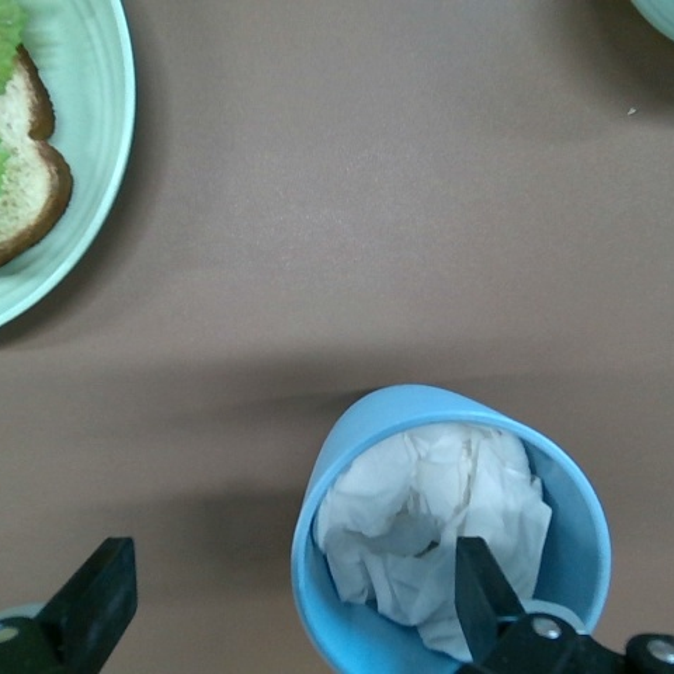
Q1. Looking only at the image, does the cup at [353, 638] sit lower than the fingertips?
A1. Yes.

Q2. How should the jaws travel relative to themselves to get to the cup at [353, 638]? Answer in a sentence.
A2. The fingertips will meet the cup at [353, 638] after a gripper-frame move of 0.016 m to the right, 0.019 m down and 0.015 m back.

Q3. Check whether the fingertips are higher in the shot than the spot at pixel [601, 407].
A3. No.

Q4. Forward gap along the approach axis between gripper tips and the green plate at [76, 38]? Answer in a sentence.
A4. Looking down the gripper's axis, the fingertips are behind the green plate by 0.065 m.

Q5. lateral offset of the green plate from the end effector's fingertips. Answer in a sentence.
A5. Relative to the jaws, the side-to-side position of the green plate is 0.091 m to the left.

